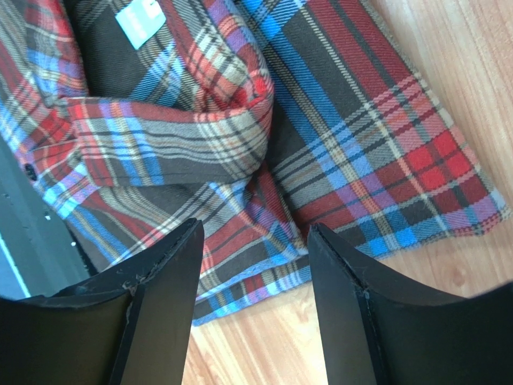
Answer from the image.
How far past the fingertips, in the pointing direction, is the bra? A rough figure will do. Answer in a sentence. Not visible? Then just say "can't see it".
can't see it
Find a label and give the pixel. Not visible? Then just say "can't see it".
column 139, row 20
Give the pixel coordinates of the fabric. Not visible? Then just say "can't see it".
column 367, row 160
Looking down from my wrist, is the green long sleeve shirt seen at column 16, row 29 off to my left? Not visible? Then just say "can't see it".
can't see it
